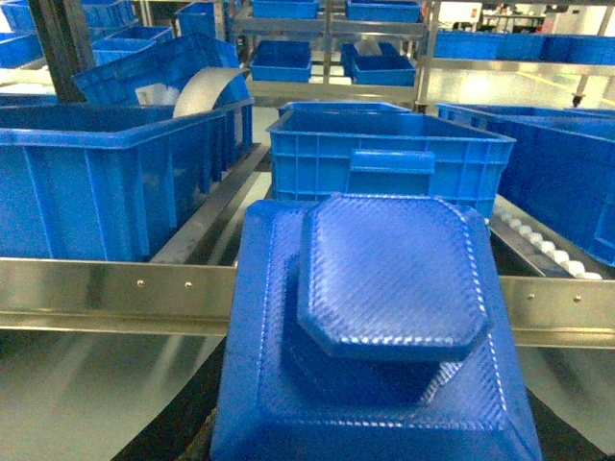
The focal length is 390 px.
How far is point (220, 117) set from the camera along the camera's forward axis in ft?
2.614

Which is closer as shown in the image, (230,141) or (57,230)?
(57,230)

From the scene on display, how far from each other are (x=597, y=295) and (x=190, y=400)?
0.562 m

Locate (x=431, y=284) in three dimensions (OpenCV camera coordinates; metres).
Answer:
(0.018, 0.007, 0.062)

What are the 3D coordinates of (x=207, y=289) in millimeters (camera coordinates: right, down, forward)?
(-131, 59, 465)

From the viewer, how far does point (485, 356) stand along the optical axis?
0.065 meters

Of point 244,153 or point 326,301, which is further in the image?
point 244,153

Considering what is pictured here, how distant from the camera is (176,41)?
0.835 meters

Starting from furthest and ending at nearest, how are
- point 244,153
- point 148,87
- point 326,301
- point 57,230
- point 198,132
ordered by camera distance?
point 244,153 → point 148,87 → point 198,132 → point 57,230 → point 326,301

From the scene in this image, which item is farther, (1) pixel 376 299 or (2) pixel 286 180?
(2) pixel 286 180

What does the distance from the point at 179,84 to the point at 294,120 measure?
0.278 meters

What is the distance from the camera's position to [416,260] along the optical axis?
6.3cm

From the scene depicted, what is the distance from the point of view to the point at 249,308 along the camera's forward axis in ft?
0.208

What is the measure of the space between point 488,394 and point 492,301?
1.5cm

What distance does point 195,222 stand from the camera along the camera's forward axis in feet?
1.919

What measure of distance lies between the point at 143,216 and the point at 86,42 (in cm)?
84.9

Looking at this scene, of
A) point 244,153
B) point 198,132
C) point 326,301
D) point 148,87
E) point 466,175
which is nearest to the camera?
point 326,301

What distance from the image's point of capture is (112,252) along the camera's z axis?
447 millimetres

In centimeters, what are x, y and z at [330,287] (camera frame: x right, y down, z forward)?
(0.2, 0.7, 6.0)

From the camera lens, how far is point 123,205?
42.7 centimetres

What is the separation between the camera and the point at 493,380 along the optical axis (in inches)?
2.48

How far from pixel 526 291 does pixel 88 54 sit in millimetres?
1171

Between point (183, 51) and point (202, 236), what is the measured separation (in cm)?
52.6
